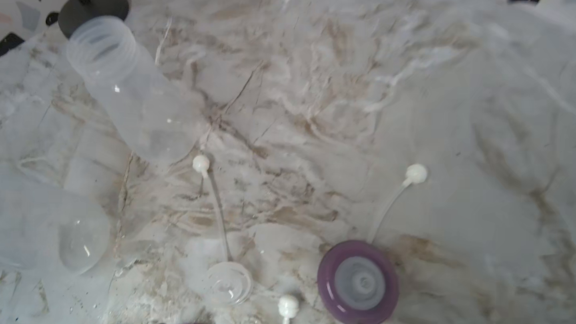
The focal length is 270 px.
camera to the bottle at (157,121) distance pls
10.4 inches
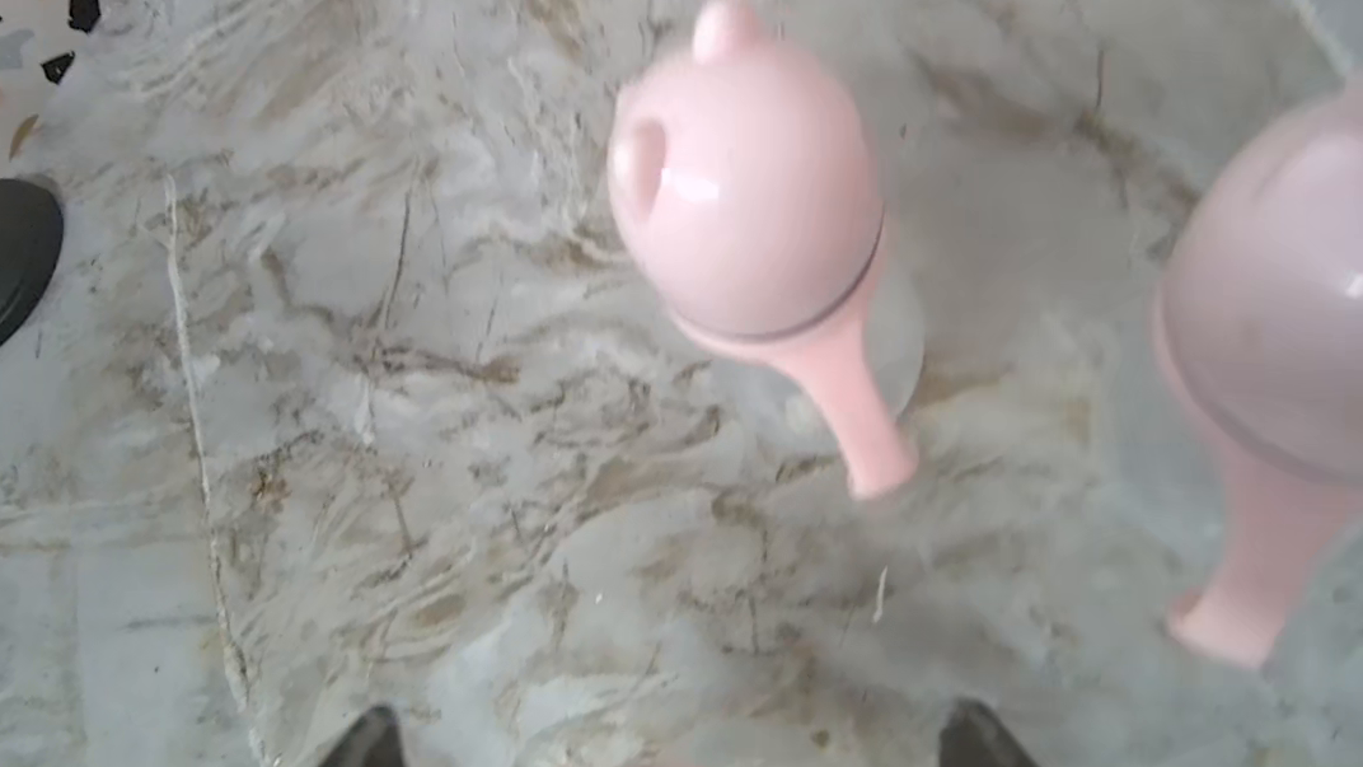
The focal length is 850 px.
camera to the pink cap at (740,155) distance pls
7.3 inches
